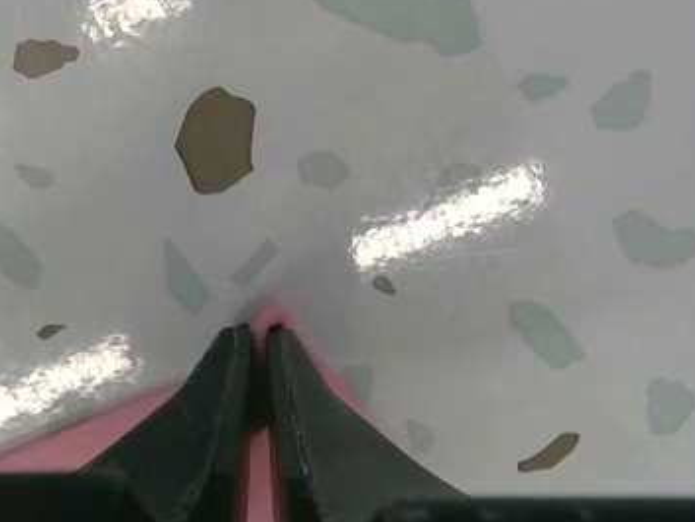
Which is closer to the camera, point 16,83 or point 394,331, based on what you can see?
point 16,83

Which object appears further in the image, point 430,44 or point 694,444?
point 694,444

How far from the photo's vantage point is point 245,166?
13.9 centimetres

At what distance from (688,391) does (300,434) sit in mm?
107

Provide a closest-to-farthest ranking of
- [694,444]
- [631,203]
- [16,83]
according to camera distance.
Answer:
[16,83] → [631,203] → [694,444]

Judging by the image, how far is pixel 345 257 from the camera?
0.148 m

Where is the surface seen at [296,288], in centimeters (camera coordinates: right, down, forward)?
(-1.0, 0.5, 14.8)

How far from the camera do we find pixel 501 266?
0.153 m

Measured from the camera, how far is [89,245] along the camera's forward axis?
140mm

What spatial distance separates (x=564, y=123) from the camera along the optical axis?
144 mm

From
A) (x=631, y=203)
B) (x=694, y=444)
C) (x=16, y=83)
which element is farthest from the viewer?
(x=694, y=444)

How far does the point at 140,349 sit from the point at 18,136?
46 millimetres

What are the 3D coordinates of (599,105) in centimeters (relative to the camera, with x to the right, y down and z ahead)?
(4.5, -2.8, 14.4)

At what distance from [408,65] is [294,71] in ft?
0.066

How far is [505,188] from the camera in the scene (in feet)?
0.483

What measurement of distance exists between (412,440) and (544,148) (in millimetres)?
64

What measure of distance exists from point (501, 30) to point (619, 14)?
0.021m

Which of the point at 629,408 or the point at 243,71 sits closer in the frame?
the point at 243,71

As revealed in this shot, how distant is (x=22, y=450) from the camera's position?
0.500 feet

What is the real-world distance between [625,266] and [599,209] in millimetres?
13

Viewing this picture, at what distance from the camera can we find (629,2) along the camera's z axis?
13.9 centimetres

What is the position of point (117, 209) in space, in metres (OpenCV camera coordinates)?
(-0.042, -0.009, 0.138)

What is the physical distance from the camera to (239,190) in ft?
0.460
